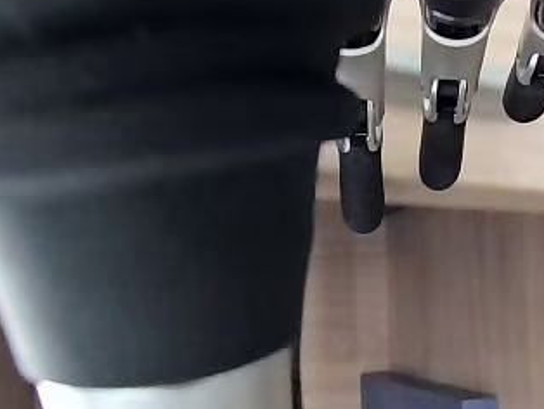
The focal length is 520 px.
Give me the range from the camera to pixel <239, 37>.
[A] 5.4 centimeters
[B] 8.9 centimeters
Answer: A
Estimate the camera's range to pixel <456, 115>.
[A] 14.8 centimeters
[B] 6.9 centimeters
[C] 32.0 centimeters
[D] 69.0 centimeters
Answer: A
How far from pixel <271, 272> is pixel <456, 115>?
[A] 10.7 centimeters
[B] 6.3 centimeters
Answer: A
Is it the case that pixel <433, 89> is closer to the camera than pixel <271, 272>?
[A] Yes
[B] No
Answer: B
